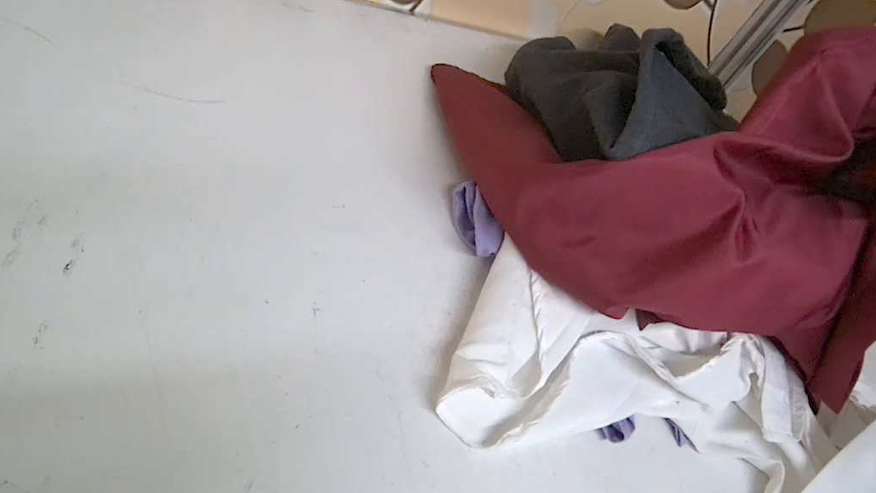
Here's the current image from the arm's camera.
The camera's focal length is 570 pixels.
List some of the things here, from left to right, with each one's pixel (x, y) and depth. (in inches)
purple cloth: [482, 233]; 16.9 in
dark gray cloth: [628, 96]; 17.1 in

